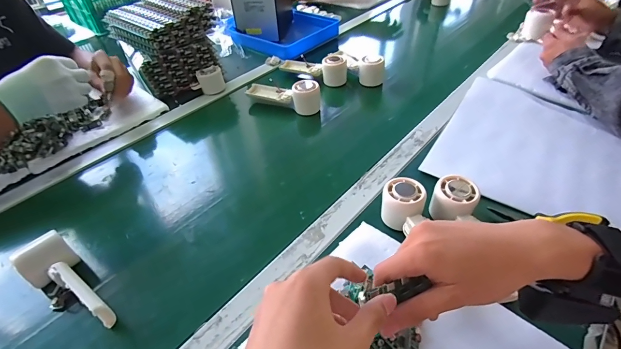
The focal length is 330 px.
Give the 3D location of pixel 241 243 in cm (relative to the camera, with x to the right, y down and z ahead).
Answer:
(-9.9, 9.9, 47.5)

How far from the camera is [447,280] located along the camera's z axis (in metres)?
0.26

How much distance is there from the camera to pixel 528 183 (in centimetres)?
54.3

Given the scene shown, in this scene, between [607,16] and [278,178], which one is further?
[607,16]

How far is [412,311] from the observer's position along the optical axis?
0.887 ft

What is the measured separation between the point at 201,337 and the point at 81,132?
514 mm

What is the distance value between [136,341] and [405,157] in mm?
475

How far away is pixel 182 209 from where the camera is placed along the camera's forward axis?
1.718ft

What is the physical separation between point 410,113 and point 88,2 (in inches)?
84.51

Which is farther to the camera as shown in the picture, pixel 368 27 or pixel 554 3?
pixel 368 27

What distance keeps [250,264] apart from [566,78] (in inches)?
28.04

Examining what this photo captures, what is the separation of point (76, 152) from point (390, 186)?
0.59 metres

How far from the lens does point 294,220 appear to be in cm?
49.7

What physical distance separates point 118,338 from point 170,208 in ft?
0.65

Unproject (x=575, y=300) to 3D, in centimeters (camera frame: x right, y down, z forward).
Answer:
(21.7, 10.4, 27.5)

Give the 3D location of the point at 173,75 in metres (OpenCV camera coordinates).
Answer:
(-0.312, -0.227, 0.755)

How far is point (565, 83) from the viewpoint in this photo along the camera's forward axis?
0.68 meters

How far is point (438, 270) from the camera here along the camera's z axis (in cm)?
26.0

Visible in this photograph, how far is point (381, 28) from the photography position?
1.31 metres

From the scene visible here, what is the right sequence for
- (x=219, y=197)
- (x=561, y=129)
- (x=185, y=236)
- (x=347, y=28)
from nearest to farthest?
(x=185, y=236)
(x=219, y=197)
(x=561, y=129)
(x=347, y=28)

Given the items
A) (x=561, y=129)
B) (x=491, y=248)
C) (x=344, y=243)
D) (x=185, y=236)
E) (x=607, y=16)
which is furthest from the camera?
(x=607, y=16)

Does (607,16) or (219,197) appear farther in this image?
(607,16)

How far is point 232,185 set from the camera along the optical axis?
0.55 meters
